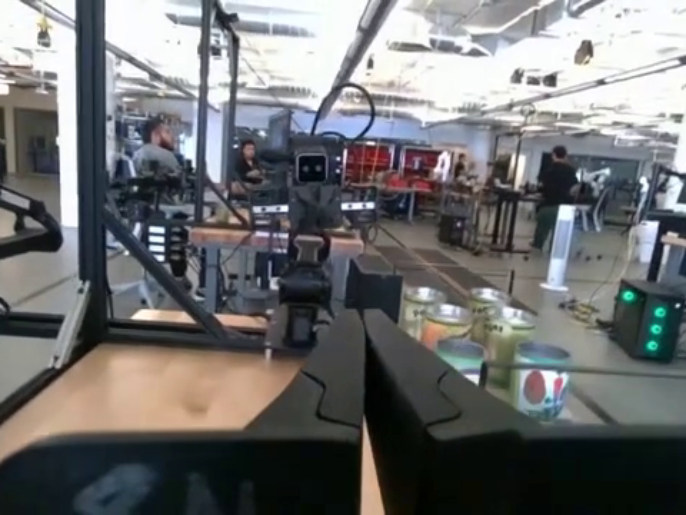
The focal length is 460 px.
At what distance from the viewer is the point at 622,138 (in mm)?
5410

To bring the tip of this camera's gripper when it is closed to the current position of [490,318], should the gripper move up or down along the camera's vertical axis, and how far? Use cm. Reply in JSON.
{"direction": "down", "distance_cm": 6.7}

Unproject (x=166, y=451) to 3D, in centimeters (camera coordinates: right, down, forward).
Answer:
(-1.3, 1.4, 3.3)

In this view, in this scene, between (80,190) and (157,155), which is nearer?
(80,190)

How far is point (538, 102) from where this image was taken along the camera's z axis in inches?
212.03

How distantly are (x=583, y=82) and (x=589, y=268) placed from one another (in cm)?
209.5

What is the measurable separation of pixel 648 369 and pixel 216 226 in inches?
121.48

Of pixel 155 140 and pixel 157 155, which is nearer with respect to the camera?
pixel 157 155

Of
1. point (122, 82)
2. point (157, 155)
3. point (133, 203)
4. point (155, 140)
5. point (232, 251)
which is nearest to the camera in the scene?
point (133, 203)

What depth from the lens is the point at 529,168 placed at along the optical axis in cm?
562.2

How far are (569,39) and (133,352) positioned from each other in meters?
5.809

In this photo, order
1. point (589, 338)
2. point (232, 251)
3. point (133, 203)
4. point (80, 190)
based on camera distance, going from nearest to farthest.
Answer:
point (80, 190) < point (133, 203) < point (232, 251) < point (589, 338)

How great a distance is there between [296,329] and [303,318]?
2.5cm

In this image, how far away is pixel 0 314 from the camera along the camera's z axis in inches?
32.54

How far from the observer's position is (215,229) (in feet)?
6.946

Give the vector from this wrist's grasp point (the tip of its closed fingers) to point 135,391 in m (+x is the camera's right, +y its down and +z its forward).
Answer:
(-0.302, 0.173, 0.534)

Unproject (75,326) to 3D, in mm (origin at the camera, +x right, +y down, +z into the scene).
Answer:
(-435, 113, 725)

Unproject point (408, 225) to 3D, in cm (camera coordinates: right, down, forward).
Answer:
(81.7, -40.9, 591.2)

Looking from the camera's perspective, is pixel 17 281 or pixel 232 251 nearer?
pixel 232 251

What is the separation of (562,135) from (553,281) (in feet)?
5.678

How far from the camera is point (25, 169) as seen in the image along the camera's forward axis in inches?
186.43

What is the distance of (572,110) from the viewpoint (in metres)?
5.347

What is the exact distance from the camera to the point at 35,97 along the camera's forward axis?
4.615 meters

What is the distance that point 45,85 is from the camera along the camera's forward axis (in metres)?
4.629

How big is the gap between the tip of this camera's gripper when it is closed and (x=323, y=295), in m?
0.690

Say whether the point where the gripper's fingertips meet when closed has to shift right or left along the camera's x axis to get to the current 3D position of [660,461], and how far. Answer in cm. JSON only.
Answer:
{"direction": "right", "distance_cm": 1.8}

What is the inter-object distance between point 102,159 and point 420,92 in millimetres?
5073
